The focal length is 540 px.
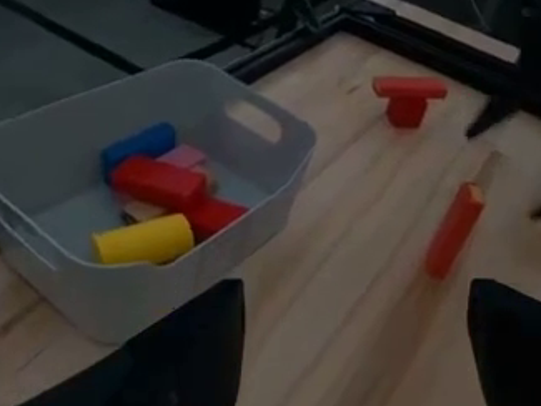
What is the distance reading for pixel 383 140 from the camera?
0.538 metres

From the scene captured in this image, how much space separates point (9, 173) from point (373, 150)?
316 millimetres

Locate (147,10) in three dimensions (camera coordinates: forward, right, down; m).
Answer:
(2.627, -0.580, -0.913)

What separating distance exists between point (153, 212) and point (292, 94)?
9.73 inches

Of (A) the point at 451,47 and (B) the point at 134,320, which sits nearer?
(B) the point at 134,320

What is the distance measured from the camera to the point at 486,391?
0.094 metres

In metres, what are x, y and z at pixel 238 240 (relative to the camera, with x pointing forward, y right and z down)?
(0.359, -0.020, 0.025)

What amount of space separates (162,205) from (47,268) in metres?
0.103

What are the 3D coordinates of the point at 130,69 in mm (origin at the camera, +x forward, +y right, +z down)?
(2202, -551, -532)

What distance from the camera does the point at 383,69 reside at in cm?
65.5

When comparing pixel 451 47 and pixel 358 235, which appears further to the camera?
pixel 451 47

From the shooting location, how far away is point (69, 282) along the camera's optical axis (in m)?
0.296

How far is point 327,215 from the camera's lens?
441mm

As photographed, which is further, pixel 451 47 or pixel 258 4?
pixel 258 4

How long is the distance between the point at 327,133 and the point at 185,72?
0.164 metres

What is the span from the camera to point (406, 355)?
13.81 inches

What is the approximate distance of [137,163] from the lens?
404 millimetres

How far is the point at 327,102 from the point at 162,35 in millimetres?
2067

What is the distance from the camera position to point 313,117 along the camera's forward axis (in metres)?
0.549

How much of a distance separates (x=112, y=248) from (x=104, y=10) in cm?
247.8

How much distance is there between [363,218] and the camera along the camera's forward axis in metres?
0.446

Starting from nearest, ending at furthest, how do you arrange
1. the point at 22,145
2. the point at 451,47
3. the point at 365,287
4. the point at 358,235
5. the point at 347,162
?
the point at 22,145 < the point at 365,287 < the point at 358,235 < the point at 347,162 < the point at 451,47

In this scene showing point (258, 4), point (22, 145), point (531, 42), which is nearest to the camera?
point (531, 42)
